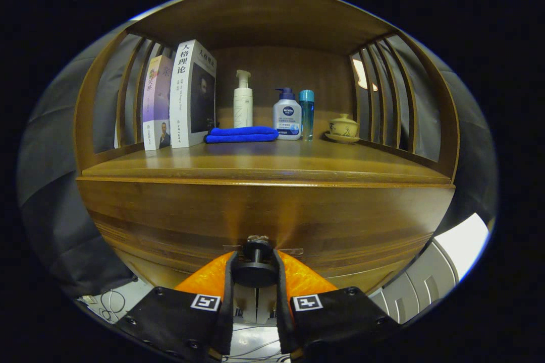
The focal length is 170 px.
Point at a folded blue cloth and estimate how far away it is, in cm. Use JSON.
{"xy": [241, 134], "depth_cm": 28.7}
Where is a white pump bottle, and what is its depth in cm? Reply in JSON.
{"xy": [242, 99], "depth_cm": 31.9}
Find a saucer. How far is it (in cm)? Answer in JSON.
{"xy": [342, 139], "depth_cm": 32.2}
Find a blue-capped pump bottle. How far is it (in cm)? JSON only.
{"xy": [287, 114], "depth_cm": 30.9}
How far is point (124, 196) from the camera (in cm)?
12.7
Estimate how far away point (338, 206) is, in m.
0.116
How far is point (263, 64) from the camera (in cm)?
34.5
